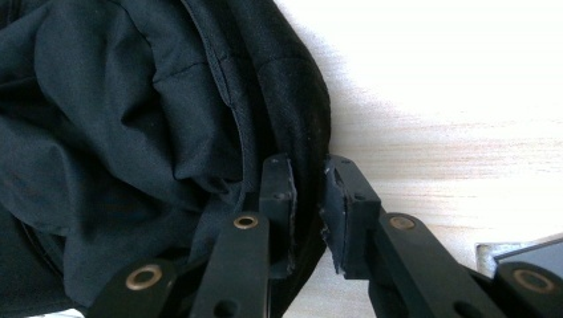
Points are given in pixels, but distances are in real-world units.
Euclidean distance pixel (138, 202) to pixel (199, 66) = 7.0 centimeters.
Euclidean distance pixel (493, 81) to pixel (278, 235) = 11.7 centimeters.
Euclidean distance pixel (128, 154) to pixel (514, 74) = 17.0 centimeters.
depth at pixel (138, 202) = 13.2 centimeters.
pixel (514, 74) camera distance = 12.1 centimeters.
